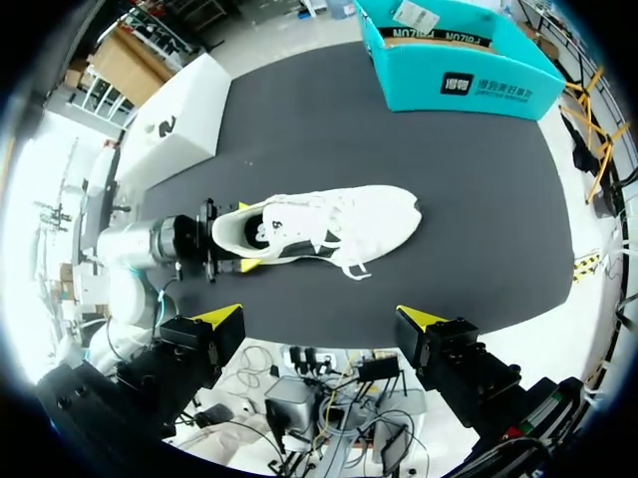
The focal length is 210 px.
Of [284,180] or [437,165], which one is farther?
[284,180]

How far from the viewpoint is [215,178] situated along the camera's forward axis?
43.4cm

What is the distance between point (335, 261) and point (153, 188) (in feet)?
2.16

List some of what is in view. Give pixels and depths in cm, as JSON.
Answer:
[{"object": "sneaker", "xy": [329, 225], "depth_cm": 26.1}]

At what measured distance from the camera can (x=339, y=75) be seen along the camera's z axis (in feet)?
1.24

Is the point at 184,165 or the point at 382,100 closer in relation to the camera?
the point at 382,100

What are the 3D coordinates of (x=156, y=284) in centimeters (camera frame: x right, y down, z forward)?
(-48.8, 14.7, 47.5)

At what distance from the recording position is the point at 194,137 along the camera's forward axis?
372 mm

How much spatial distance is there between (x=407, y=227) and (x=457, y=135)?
0.22 metres

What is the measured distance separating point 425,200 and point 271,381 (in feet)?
4.57

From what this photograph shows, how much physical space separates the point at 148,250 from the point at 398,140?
0.48m

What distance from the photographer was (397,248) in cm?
30.6

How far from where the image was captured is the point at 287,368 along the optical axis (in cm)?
96.9

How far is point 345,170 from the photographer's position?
0.35 m

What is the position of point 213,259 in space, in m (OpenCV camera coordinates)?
(-0.180, 0.042, 0.323)

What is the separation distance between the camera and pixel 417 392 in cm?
72.5

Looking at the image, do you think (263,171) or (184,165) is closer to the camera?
(263,171)

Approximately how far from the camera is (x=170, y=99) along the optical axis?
0.45 m
